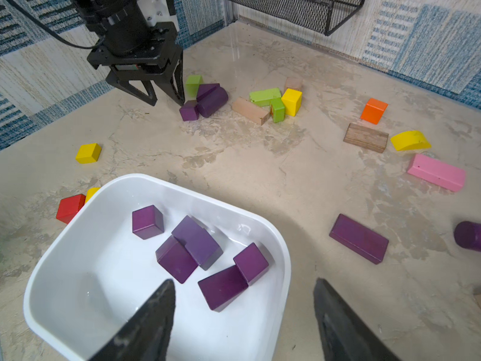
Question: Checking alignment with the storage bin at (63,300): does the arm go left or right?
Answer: left

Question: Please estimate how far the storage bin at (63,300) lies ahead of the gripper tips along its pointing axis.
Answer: roughly 77mm

